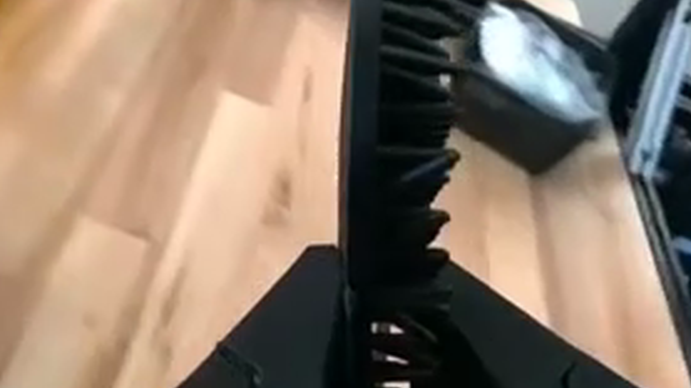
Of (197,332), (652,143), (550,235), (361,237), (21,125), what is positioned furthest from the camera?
(652,143)

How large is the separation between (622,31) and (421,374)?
661 millimetres

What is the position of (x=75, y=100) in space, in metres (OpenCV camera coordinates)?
(-0.153, -0.053, 0.446)

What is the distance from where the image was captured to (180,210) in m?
0.420

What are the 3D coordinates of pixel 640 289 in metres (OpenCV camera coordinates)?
(0.191, 0.062, 0.540)

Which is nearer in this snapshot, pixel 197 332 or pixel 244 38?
pixel 197 332

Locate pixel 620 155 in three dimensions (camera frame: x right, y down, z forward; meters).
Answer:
(0.220, -0.032, 0.662)

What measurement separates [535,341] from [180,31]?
0.492 m

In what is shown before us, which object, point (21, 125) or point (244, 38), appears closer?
point (21, 125)

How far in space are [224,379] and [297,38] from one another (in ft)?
1.769

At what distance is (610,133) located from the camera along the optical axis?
683mm

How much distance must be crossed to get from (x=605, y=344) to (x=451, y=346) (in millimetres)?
433

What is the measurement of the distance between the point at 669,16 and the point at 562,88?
161 millimetres

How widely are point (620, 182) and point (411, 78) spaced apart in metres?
0.580

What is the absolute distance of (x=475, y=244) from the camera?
19.76 inches

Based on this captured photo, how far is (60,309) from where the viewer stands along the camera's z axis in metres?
0.349

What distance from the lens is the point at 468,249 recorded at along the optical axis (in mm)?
497

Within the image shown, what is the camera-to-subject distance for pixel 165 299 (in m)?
0.375

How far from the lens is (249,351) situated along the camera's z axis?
75mm

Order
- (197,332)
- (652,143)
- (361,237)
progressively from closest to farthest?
(361,237) → (197,332) → (652,143)

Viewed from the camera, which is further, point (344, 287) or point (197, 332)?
point (197, 332)

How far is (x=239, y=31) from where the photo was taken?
566 millimetres

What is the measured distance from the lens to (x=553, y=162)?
0.576 meters
